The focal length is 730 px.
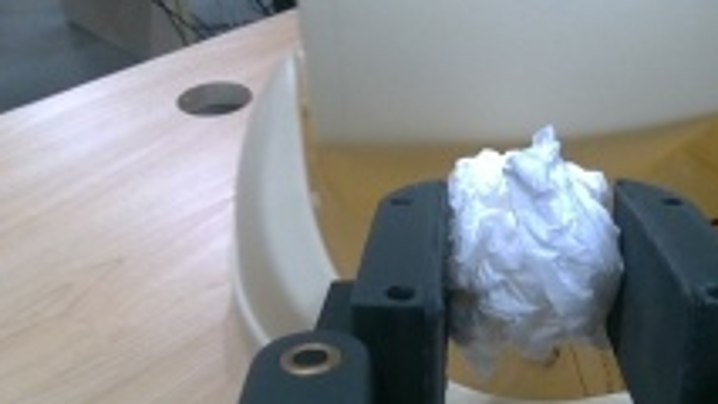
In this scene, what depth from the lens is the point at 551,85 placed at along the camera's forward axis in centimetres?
13.0

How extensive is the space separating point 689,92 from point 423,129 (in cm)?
5.3

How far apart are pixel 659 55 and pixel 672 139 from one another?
0.067 feet

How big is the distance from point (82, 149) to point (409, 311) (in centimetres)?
43.9

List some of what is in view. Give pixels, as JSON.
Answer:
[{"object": "crumpled white paper ball", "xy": [534, 240]}]

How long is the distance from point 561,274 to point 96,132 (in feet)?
1.475

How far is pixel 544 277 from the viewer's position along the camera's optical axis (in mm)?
89

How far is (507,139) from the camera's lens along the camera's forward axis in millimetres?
134

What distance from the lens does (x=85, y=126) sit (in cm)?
50.1

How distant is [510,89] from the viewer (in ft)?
0.428

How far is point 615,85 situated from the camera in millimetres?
131

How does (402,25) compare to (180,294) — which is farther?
(180,294)

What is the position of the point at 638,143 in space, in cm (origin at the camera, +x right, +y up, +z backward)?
(5.5, 1.2, -13.9)

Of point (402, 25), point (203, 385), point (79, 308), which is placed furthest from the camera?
point (79, 308)

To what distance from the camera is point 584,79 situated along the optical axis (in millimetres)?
130

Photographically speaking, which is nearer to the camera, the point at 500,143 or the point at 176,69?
the point at 500,143

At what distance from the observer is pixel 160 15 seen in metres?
1.744

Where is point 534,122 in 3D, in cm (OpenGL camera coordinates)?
(3.2, 1.5, -13.2)
